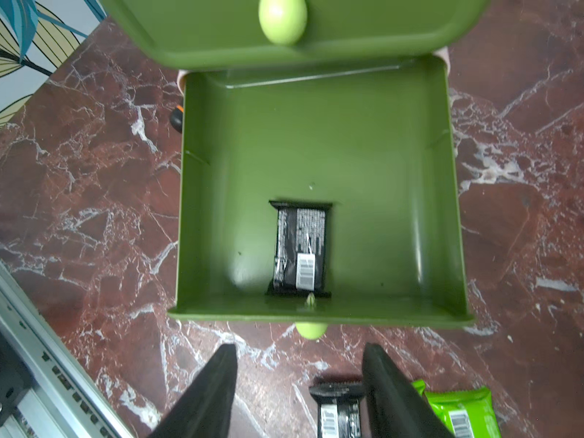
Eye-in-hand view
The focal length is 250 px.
Measured sideways from the fingers, the position of the drawer near 333,151 is 2.9 cm right.
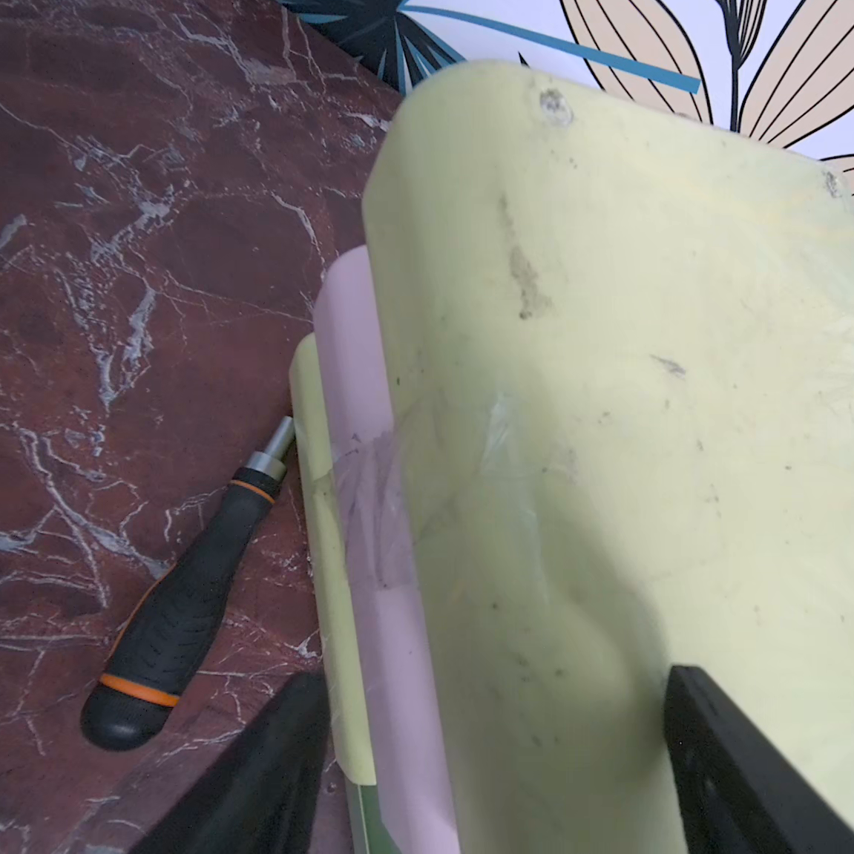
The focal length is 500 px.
Measured sideways from the fingers, the position of the black screwdriver near 190,597 is 13.8 cm left.
